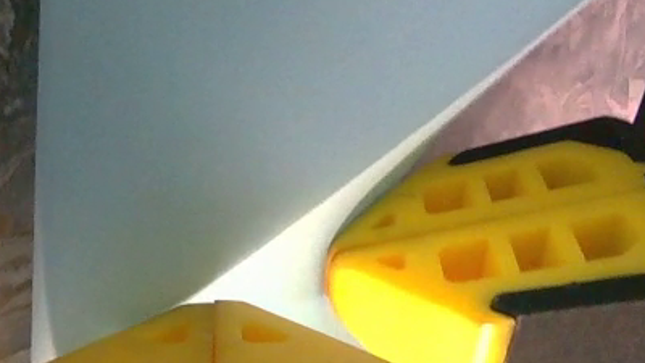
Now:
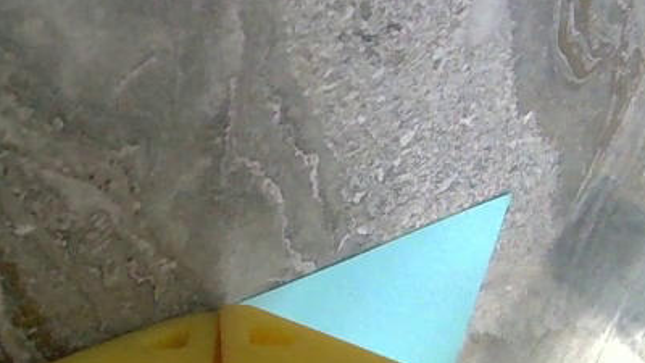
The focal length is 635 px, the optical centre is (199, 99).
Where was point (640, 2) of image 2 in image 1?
out of view
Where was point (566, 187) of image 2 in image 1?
out of view
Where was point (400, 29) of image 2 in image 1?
out of view
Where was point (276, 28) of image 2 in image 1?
out of view
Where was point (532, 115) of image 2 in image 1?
out of view
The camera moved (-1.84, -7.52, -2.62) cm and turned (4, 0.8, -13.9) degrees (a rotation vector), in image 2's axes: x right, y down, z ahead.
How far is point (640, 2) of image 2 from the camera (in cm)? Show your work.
Match in image 1: out of view, so can't triangulate
Depth ≈ 15.9 cm
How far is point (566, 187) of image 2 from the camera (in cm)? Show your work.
Match in image 1: out of view, so can't triangulate
Depth ≈ 17.2 cm
